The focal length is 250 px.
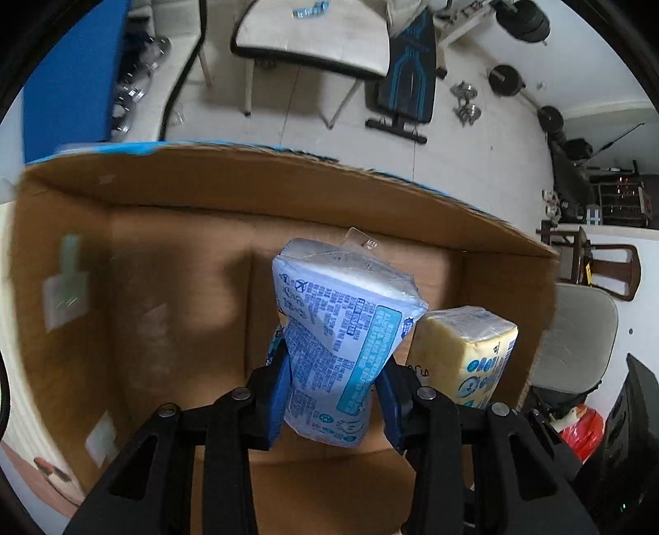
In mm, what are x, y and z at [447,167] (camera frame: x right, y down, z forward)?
(559, -530, 1040)

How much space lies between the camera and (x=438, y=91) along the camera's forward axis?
97.7cm

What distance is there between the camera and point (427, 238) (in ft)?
0.631

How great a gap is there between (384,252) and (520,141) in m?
1.943

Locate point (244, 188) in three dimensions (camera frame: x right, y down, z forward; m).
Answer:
(-0.040, -0.042, 0.110)

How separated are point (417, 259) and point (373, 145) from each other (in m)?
0.874

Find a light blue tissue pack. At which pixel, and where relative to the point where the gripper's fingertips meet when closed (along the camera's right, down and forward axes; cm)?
(344, 342), offset (0.6, -1.0, -3.6)

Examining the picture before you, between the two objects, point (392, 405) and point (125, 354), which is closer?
point (392, 405)

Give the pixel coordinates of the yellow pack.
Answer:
(470,354)

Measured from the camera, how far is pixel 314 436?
0.385 feet

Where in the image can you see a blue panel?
(70, 82)

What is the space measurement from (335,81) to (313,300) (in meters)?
1.099

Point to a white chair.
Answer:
(313, 45)

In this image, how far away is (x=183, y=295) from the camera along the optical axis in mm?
160

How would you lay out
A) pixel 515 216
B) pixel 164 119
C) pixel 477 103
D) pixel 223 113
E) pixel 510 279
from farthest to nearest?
pixel 515 216
pixel 477 103
pixel 223 113
pixel 164 119
pixel 510 279

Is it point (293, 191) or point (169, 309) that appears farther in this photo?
point (169, 309)

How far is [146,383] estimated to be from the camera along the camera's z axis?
0.510 ft

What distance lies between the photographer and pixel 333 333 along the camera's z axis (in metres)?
0.094

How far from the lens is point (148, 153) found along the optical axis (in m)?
0.062

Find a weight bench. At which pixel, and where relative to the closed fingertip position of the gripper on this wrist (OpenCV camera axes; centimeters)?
(408, 91), offset (32.3, -80.9, 67.5)

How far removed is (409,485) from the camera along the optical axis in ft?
0.597

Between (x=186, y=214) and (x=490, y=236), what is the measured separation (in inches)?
8.04

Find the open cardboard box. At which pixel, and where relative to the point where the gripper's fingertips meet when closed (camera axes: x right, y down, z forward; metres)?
[136,264], offset (-0.140, -0.045, 0.014)
